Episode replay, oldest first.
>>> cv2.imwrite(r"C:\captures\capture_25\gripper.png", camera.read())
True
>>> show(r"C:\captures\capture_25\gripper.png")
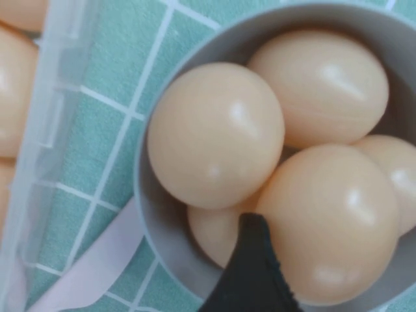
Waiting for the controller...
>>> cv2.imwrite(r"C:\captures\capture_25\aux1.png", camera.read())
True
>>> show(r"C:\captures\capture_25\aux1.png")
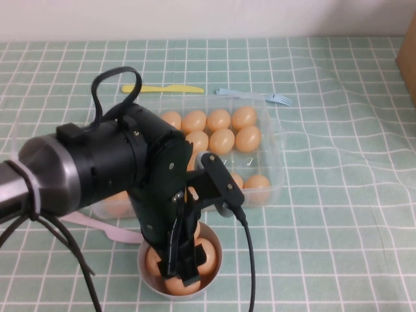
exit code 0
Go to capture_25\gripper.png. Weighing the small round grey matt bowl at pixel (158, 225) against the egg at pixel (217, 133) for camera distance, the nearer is the egg.
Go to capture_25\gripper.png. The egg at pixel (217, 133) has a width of 0.041 m.
